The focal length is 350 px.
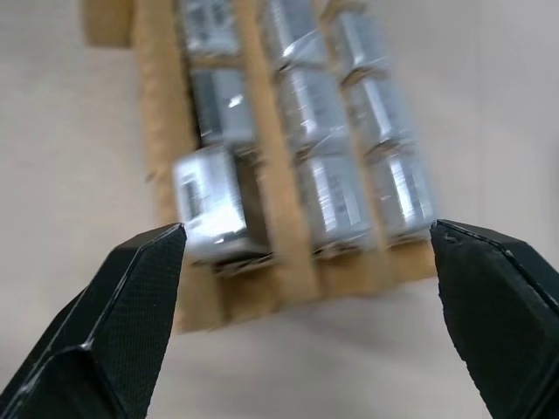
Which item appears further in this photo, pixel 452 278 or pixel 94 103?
pixel 94 103

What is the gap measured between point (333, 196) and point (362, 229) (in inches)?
0.79

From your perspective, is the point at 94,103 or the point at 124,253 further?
the point at 94,103

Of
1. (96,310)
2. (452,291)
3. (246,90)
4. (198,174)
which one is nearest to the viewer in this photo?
(96,310)

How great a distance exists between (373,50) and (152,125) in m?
0.132

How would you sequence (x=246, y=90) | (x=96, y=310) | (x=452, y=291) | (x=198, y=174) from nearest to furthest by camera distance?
(x=96, y=310)
(x=452, y=291)
(x=198, y=174)
(x=246, y=90)

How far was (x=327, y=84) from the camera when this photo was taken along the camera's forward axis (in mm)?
175

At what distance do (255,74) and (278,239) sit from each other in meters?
0.087

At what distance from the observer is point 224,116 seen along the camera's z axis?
0.151 m

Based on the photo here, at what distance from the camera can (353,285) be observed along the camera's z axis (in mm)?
154

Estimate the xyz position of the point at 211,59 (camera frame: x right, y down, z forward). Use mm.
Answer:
(-29, -68, 159)

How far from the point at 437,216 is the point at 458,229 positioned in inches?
3.71

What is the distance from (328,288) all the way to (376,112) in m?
0.101

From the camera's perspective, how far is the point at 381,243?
6.43 inches

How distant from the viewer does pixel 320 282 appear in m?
0.149

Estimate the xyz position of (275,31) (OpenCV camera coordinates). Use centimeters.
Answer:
(0.0, -9.1, 17.8)

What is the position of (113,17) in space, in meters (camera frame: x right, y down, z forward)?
(-0.077, -0.092, 0.165)

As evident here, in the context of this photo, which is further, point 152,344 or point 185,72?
point 185,72

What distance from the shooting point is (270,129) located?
0.546 ft

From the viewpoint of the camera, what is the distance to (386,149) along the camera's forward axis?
18.4cm

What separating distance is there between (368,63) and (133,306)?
18.1 cm

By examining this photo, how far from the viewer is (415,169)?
0.182m

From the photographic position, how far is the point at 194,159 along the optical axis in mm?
132
